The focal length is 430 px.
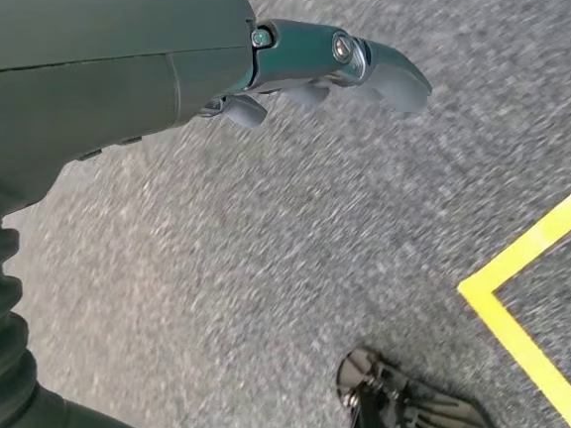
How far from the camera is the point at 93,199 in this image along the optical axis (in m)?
0.70

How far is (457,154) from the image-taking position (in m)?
0.40

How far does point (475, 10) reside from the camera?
0.41m

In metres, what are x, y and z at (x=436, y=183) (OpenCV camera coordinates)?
(0.147, -0.029, 0.407)

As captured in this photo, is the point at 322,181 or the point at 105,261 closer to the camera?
the point at 322,181

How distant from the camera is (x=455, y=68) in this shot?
41.0 centimetres

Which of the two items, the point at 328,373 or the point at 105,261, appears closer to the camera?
the point at 328,373

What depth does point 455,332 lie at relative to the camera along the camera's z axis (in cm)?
38.4

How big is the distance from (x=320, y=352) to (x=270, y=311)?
0.08 meters

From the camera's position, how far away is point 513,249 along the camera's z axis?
0.36m

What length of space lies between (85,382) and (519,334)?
61.0 cm

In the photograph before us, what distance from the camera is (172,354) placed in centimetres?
57.0

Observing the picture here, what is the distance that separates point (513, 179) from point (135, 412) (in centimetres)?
55.7

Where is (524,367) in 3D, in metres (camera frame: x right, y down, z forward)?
(0.203, 0.130, 0.349)

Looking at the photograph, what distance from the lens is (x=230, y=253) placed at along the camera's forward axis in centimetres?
53.6

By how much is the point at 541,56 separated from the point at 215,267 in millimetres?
421

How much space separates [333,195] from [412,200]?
0.09m

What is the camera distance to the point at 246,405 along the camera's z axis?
1.632 feet

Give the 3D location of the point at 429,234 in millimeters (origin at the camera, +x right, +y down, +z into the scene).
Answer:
(140, 20, 406)

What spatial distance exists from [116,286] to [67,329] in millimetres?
135

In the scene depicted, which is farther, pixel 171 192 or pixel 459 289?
pixel 171 192
